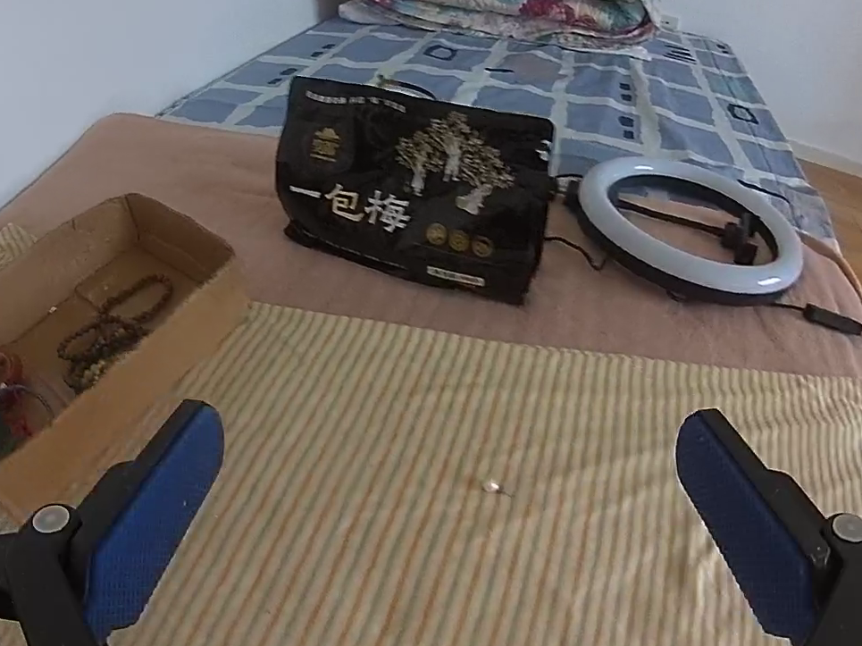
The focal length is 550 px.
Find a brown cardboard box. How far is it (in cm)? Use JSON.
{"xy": [95, 255], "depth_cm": 42.9}
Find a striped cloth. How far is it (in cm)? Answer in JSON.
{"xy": [353, 602], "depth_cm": 25.0}
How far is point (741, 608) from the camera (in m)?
0.24
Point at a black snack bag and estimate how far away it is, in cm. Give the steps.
Position in the image: (407, 187)
Edge pixels: (395, 274), (428, 100)
Size in the image = √((428 − 395)² + (274 − 100)²) = 177 px
True size ≈ 14.8 cm
Distance = focal length × true size / size in the image = 550 × 14.8 / 177 = 46.0 cm
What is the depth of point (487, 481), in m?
0.31
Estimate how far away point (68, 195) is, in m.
0.55
